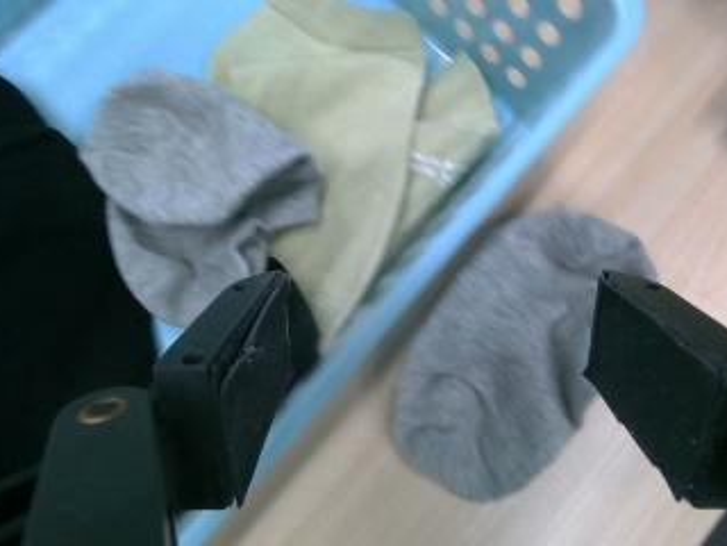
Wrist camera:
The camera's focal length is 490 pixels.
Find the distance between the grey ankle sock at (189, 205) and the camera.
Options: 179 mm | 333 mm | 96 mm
179 mm
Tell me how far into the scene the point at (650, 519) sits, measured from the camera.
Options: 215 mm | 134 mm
215 mm
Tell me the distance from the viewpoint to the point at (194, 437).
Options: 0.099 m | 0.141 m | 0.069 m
0.069 m
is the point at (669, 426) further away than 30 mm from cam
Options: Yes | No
Yes
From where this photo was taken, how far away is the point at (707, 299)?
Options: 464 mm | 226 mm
226 mm
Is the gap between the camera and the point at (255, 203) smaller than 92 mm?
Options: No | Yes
No
